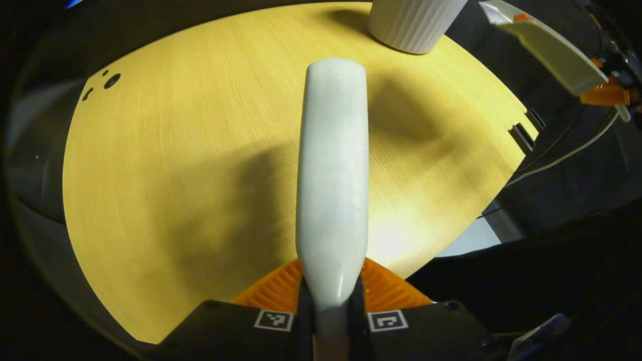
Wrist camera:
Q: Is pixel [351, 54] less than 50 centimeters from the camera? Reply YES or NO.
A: YES.
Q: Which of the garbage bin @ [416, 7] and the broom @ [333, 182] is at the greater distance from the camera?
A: garbage bin
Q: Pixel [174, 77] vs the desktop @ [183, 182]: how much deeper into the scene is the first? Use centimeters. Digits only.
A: 5.5
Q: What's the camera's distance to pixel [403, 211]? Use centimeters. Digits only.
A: 24.7
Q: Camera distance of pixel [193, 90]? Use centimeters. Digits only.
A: 27.7
